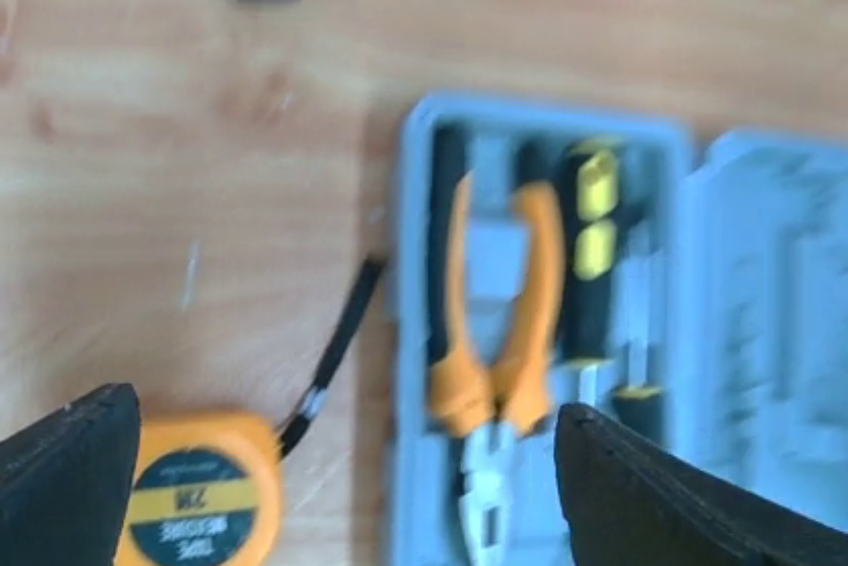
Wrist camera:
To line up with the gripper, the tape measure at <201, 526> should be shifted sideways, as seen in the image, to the right.
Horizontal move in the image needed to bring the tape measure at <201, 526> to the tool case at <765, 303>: right.
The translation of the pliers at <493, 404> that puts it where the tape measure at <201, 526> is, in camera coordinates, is 9.8 cm to the left, 3.5 cm down and 3.4 cm back.
